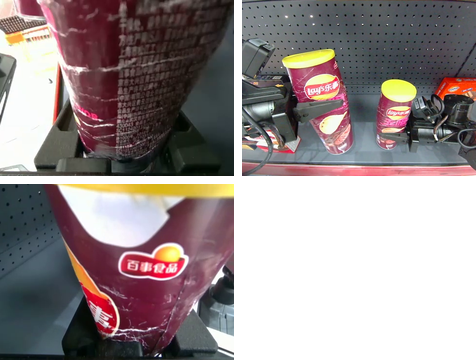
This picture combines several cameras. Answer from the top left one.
camera-to-surface at column 6, row 92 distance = 0.406 m.
camera distance the surface at column 221, row 120 minus the surface at column 64, row 139 = 0.127 m.
the surface at column 176, row 136 z distance from camera = 0.082 m.
